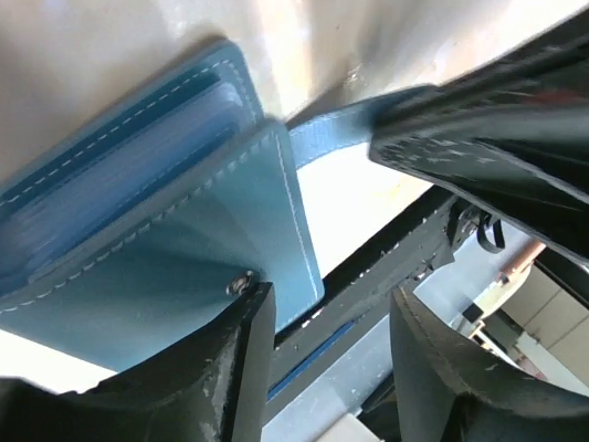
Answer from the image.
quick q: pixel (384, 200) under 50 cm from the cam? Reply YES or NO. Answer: YES
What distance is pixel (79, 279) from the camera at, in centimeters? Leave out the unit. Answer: 10.1
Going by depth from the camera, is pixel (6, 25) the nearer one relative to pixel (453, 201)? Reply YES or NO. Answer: YES
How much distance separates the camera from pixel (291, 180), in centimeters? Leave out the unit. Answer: 11.9
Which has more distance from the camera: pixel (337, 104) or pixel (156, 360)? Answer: pixel (337, 104)
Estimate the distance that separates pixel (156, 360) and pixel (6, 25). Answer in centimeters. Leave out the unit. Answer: 6.1
